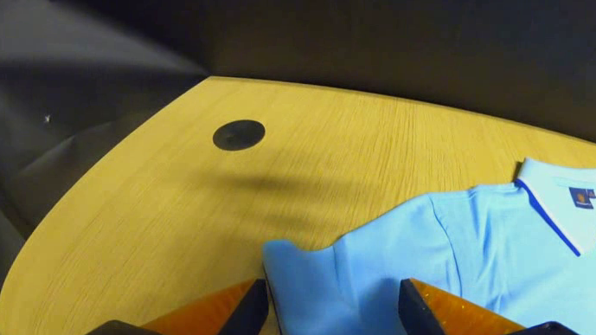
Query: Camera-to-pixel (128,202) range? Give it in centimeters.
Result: 20.3
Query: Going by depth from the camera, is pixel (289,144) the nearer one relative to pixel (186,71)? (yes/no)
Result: Yes.
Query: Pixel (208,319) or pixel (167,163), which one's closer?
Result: pixel (208,319)
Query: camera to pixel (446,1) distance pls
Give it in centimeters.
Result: 17.2
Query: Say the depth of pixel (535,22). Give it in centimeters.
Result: 14.3
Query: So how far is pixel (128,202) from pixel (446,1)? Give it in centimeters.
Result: 33.0
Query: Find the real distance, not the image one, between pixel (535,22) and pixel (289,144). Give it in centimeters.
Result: 26.4
